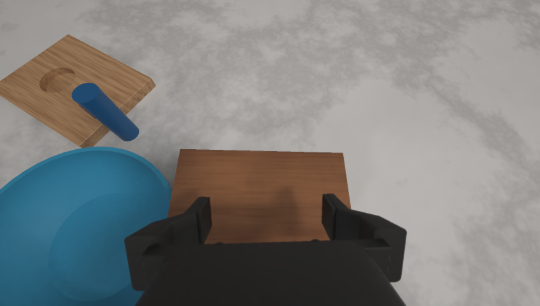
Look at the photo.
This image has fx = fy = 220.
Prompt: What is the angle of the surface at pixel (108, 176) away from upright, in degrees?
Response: 46°.

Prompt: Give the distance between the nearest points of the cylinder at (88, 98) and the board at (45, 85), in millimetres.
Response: 11 millimeters.

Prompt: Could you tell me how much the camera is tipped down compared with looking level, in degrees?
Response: 66°.

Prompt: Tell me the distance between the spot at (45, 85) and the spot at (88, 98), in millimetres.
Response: 164 millimeters.

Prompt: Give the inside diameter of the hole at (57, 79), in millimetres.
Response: 43 millimeters.

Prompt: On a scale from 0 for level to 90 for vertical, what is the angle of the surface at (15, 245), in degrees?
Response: 47°.

